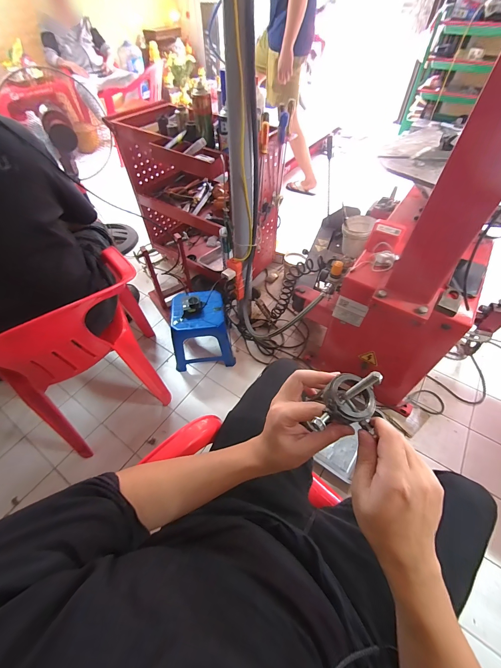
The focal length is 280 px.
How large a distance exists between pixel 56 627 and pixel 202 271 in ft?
5.094

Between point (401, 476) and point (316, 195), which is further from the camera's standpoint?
point (316, 195)

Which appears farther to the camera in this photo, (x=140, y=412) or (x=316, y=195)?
(x=316, y=195)

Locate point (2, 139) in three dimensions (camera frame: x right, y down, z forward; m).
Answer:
(-0.560, -0.439, 0.622)

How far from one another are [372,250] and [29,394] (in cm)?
115.1

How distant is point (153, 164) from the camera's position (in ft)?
4.884

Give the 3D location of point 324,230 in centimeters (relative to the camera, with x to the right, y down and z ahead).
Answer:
(34.9, -49.1, 130.4)

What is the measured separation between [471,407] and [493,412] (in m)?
0.091

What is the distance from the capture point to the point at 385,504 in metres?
0.237

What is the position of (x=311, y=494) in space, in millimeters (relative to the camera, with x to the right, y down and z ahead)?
(134, 353, 608)

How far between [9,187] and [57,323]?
0.382 meters

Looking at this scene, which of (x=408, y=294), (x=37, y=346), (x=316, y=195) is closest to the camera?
(x=37, y=346)

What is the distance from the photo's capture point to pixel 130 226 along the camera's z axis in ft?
6.456

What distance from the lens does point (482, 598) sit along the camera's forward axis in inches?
31.21

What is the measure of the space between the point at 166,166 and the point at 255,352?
3.845 feet

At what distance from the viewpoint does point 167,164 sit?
155.4 centimetres

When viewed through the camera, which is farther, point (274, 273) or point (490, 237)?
point (274, 273)

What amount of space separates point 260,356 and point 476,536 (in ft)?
3.051

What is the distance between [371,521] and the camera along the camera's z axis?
24.6cm

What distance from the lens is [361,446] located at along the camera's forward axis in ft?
0.892

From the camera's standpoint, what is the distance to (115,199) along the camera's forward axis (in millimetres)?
1857

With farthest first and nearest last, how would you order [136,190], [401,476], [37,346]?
[136,190], [37,346], [401,476]

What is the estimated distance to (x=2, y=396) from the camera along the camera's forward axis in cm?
119.9
